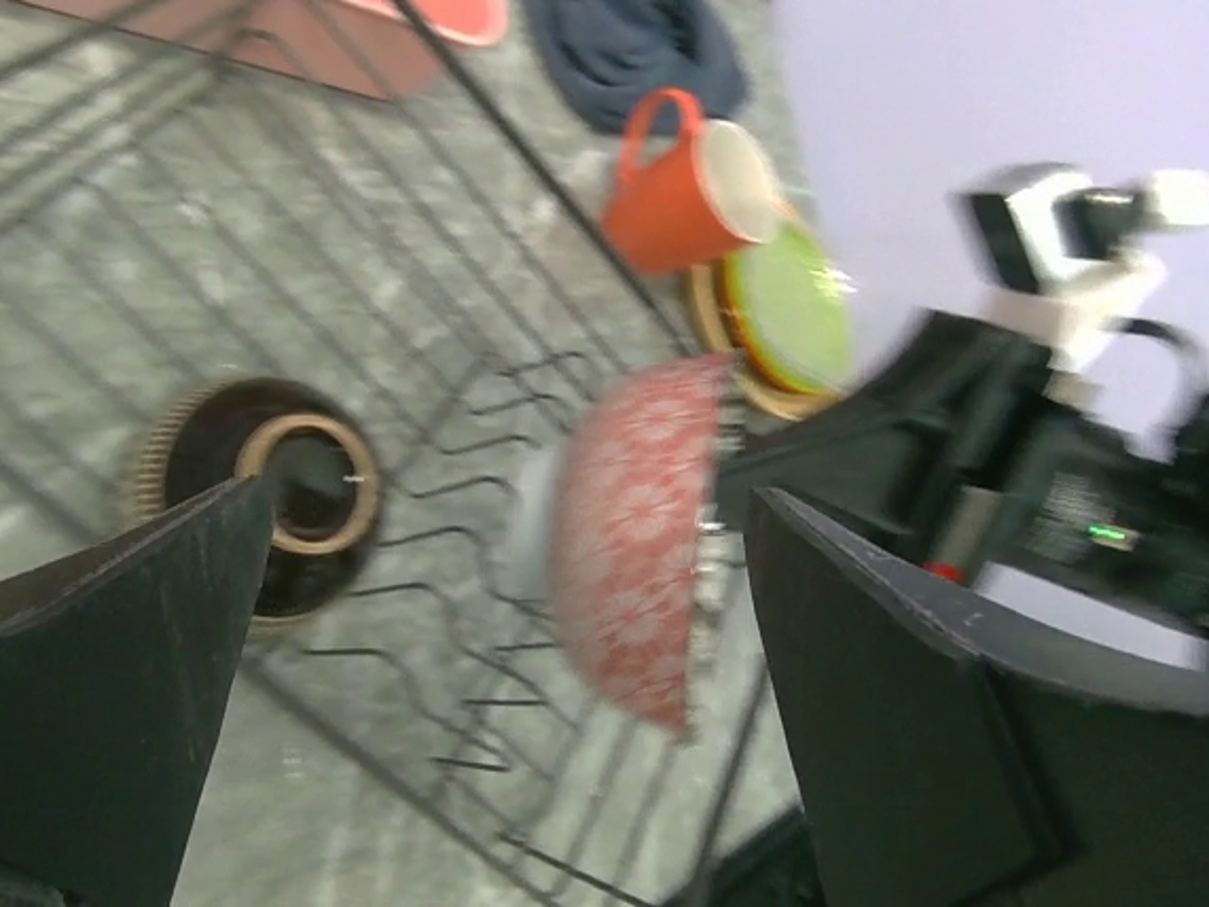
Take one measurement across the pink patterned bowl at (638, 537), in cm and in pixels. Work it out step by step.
True span: about 9.3 cm
Opposite edges: (626, 709), (658, 368)
Apparent span = sqrt((658 - 626)^2 + (709 - 368)^2) = 342 px
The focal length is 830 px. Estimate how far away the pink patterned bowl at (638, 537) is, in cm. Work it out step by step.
Depth = focal length * true span / apparent span = 830 * 9.3 / 342 = 22.6 cm
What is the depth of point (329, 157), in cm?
45.5
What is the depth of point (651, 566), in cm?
20.2
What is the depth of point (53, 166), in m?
0.360
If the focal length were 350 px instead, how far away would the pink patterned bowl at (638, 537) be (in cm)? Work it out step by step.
Depth = focal length * true span / apparent span = 350 * 9.3 / 342 = 9.5 cm
